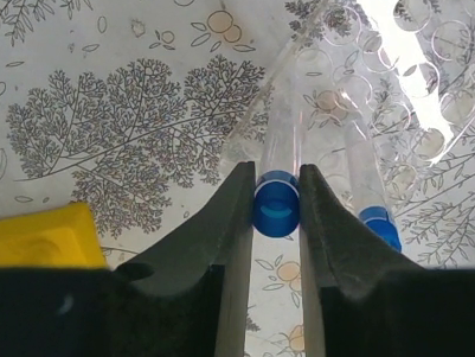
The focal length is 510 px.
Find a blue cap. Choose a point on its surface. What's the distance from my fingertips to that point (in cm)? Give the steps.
Where the fingertips would meet: at (278, 173), depth ≈ 14.9 cm
Blue cap: at (277, 198), depth ≈ 12.3 cm
Forward = object depth - fingertip depth = 12.3 - 14.9 = -2.6 cm
Right of the fingertips ≈ 0.0 cm
Down from the fingertips ≈ 0.3 cm
Distance = √(forward² + right² + down²) = √((-2.6)² + 0.0² + 0.3²) = 2.6 cm
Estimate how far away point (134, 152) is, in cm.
24.4
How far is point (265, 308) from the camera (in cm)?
27.2
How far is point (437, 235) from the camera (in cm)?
25.7
